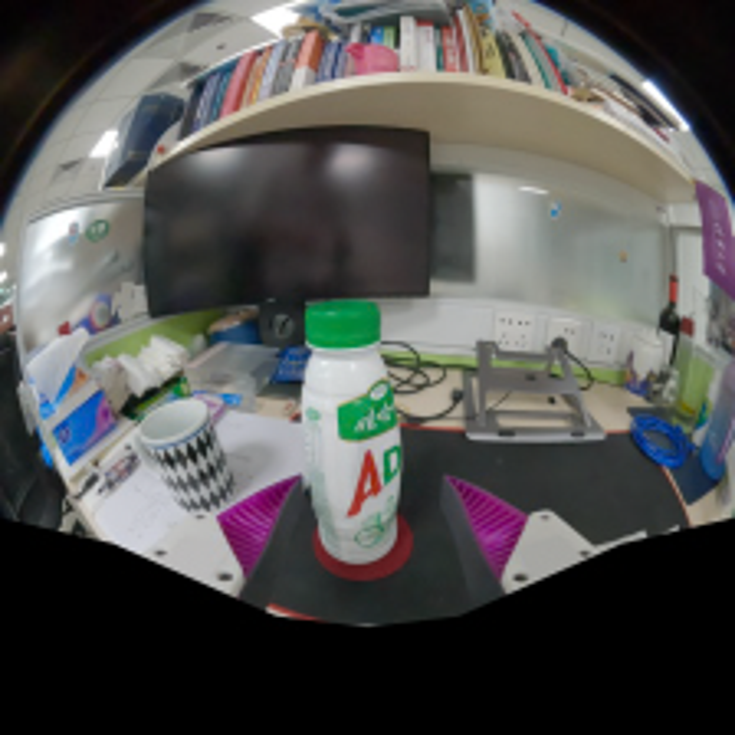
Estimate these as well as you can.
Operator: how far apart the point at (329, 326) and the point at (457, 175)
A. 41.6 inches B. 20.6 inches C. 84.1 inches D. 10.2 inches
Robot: B
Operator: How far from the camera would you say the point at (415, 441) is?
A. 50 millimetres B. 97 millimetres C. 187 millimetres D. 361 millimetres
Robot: D
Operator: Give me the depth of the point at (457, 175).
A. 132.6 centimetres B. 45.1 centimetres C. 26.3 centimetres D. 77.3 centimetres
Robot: B
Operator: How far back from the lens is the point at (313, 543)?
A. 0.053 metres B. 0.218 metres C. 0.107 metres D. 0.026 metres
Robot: B
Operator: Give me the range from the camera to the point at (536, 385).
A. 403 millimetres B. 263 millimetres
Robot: A
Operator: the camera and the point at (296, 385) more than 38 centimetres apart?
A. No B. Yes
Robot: B
